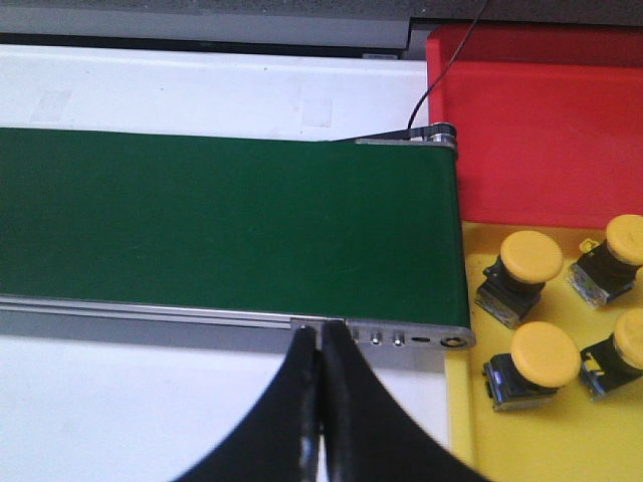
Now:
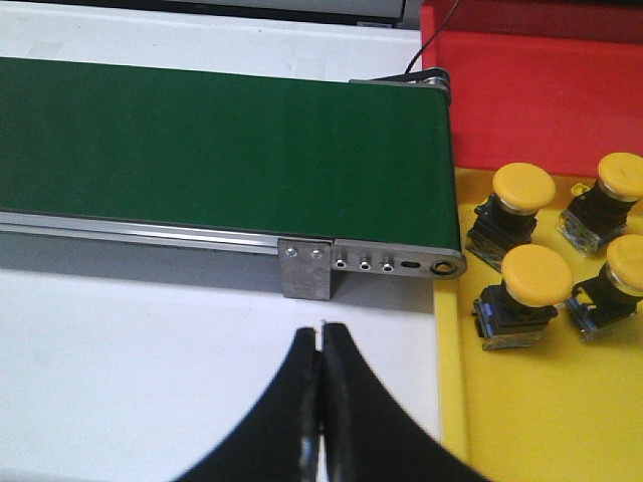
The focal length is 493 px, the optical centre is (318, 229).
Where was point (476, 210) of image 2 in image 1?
[485, 271]
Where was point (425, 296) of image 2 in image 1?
[436, 355]
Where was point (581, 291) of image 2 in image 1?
[589, 357]
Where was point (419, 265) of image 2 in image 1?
[429, 340]
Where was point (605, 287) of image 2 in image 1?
[612, 355]
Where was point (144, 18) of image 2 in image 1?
[151, 60]
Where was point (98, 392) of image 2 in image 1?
[127, 463]
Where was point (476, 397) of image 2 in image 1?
[488, 462]
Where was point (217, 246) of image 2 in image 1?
[231, 322]
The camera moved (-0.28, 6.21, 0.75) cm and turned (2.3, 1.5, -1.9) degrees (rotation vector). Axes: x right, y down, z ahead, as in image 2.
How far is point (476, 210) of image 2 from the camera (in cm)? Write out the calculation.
Match in image 1: (485, 271)
Lens distortion: small
Without the rotation = (485, 271) rotated by (-2.3, -1.5, 1.9) degrees = (470, 296)
Parallax in y = 296 − 210 = 86 px
Pixels from centre = 296 − 229 = 67 px
Depth = (focal length × move down − pixels from centre × move ahead) / parallax = (493 × 6.21 − 67 × 0.75) / 86 = (3061.53 − 50.25) / 86 = 3011.28 / 86 = 35.0 cm
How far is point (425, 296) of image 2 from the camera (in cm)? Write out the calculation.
Match in image 1: (436, 355)
Lens distortion: small
Without the rotation = (436, 355) rotated by (-2.3, -1.5, 1.9) degrees = (419, 379)
Parallax in y = 379 − 296 = 83 px
Pixels from centre = 379 − 229 = 150 px
Depth = (focal length × move down − pixels from centre × move ahead) / parallax = (493 × 6.21 − 150 × 0.75) / 83 = (3061.53 − 112.5) / 83 = 2949.03 / 83 = 35.5 cm
